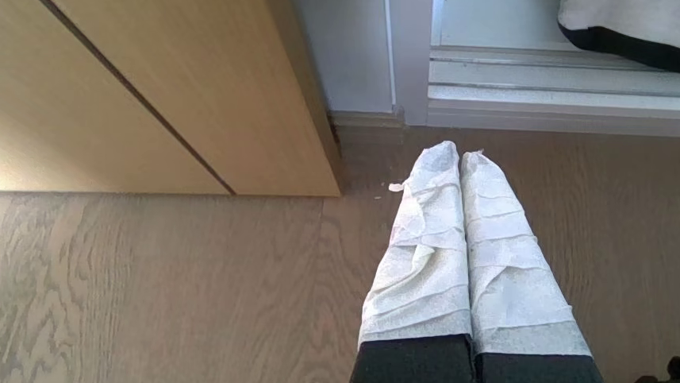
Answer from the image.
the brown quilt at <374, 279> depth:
Brown quilt not visible.
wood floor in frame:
True.
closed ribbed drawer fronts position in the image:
Closed ribbed drawer fronts not found.
